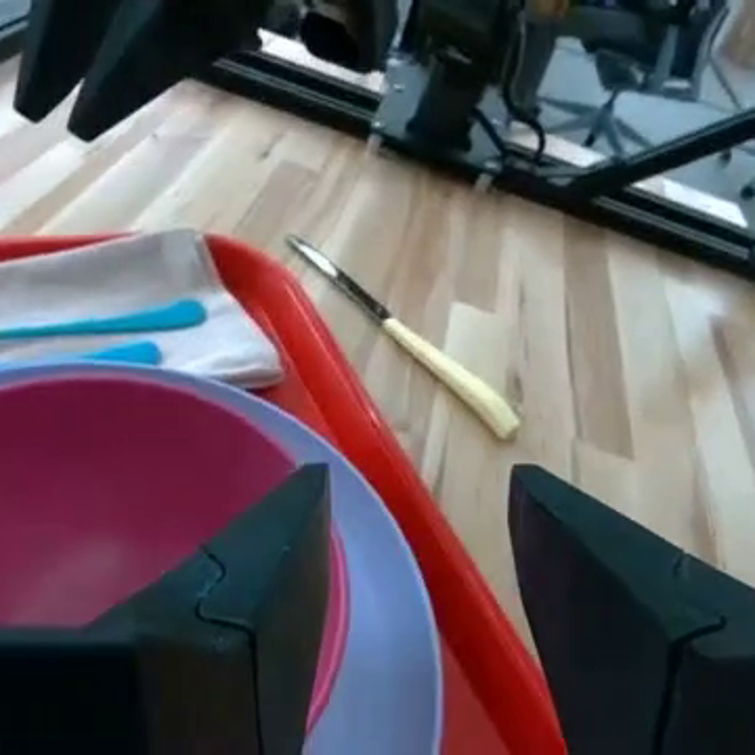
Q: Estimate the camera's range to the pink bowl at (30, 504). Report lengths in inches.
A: About 9.4 inches.
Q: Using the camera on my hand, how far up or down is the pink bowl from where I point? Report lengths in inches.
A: 2.6 inches down.
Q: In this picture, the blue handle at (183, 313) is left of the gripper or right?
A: Left.
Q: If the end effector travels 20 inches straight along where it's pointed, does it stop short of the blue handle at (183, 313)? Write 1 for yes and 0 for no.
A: 0
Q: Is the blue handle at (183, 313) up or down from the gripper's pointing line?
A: Down.
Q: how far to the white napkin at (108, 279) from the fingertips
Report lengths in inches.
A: About 13.1 inches.
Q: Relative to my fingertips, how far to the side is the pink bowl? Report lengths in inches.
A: 5.1 inches to the left.
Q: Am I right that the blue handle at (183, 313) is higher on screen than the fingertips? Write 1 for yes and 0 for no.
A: 1.
